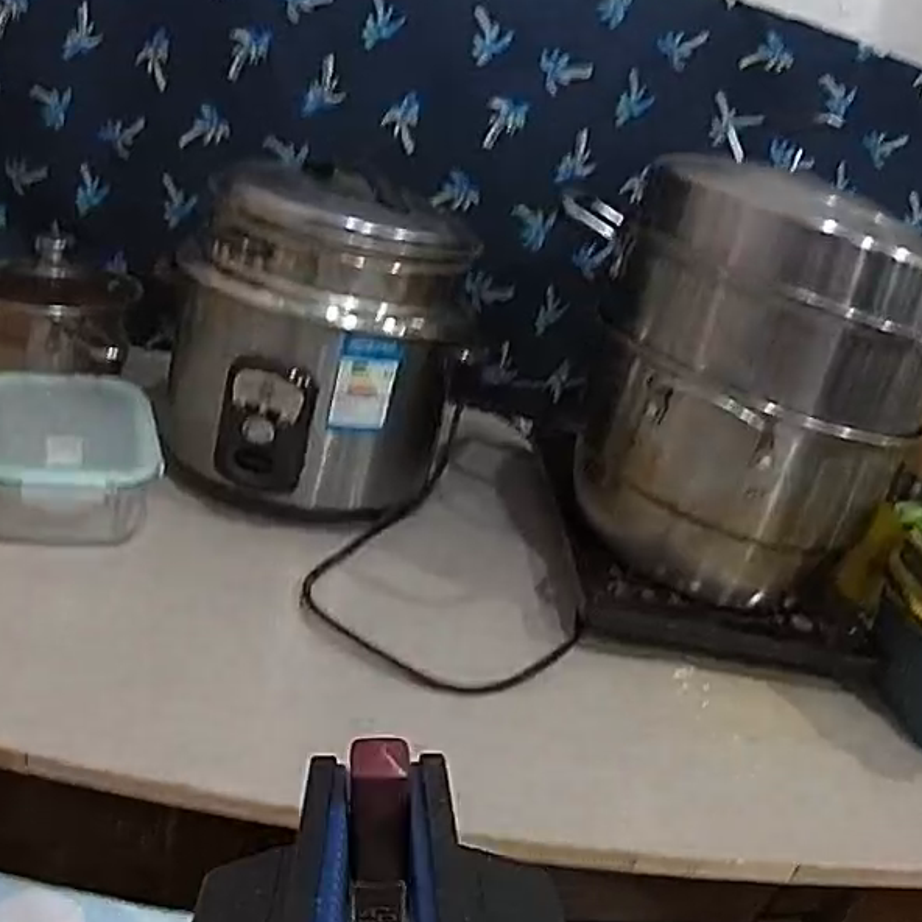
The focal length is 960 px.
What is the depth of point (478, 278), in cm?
99.6
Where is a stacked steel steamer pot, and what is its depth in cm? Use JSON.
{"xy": [770, 382], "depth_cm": 62.9}
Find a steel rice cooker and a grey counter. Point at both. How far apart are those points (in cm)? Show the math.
Steel rice cooker: pixel (321, 363), depth ≈ 71.1 cm
Grey counter: pixel (218, 661), depth ≈ 61.3 cm
Gap across the image ≈ 21.9 cm
Depth gap = 71.1 − 61.3 = 9.8 cm
Total distance = √(gap across the image² + depth gap²) = √(21.9² + 9.8²) = 24.0 cm
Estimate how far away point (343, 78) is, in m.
0.88
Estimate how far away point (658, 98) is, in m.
0.87
